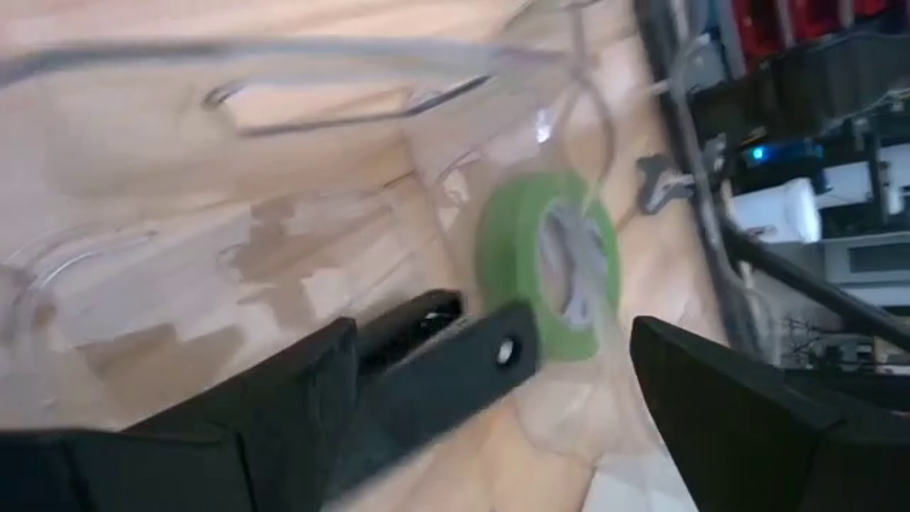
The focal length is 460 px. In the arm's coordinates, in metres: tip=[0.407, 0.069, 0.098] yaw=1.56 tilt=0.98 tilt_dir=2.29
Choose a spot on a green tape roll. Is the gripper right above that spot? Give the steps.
Green tape roll: at (532, 194)
Going straight down, the gripper lands at: (284, 353)
Offset right in the picture ≈ 0.151 m
Offset up in the picture ≈ 0.105 m
Picture right, in the arm's axes = (cos(yaw), sin(yaw)) = (cos(1.56), sin(1.56)) = (0.011, 1.000)
Picture up, in the arm's axes = (-sin(yaw), cos(yaw)) = (-1.000, 0.011)
Move = offset right × picture right + offset up × picture up = 0.151 × (0.011, 1.000) + 0.105 × (-1.000, 0.011) = (-0.103, 0.152) m
New position = tip + move = (0.407, 0.069) + (-0.103, 0.152) = (0.304, 0.221) m
Distance to move = √((-0.103)² + 0.152²) = 0.184 m
Lined up (within 0.02 m)? 0.184 ≥ 0.02, so no
